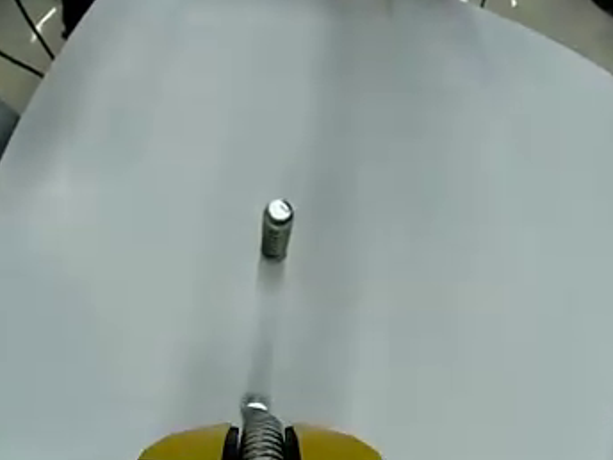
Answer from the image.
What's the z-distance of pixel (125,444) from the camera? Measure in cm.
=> 17.6 cm
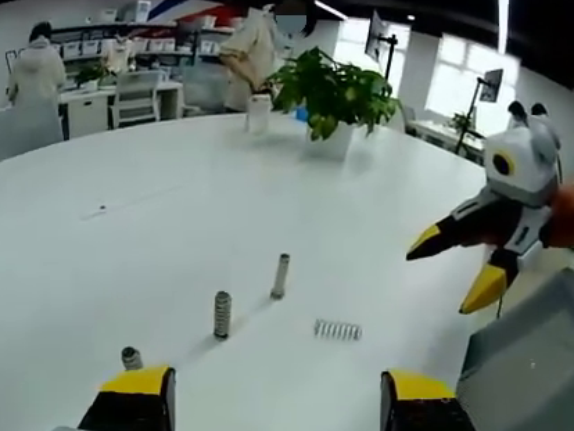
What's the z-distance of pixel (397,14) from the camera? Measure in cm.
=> 447.3 cm
